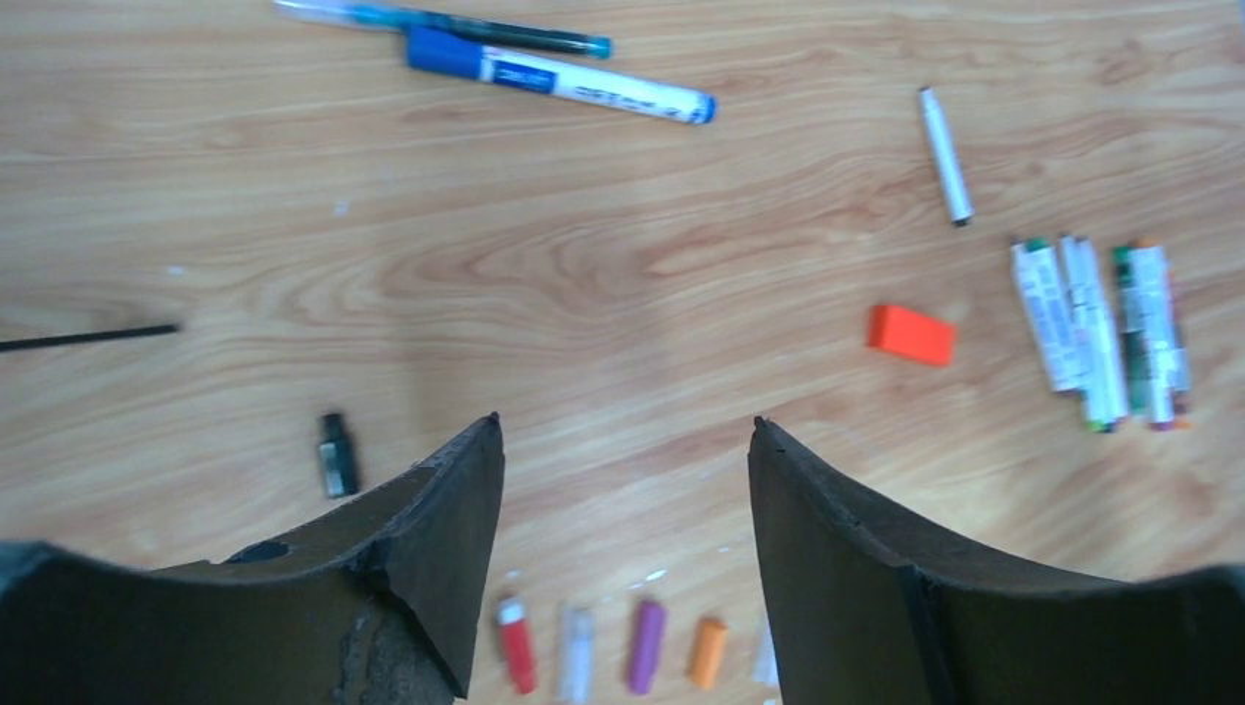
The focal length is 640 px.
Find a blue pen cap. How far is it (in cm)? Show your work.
Pixel: (447, 55)
Edge pixels: (407, 45), (482, 60)
Apparent size = √((482 − 407)² + (60 − 45)²) = 76 px
True size ≈ 3.1 cm
Depth = focal length × true size ÷ apparent size = 640 × 3.1 ÷ 76 = 26.1 cm
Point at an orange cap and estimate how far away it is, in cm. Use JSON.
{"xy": [711, 635], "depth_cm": 31.2}
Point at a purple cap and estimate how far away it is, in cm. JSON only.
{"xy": [651, 616], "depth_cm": 29.8}
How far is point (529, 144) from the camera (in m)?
0.29
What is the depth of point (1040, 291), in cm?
39.7
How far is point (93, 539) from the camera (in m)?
0.23
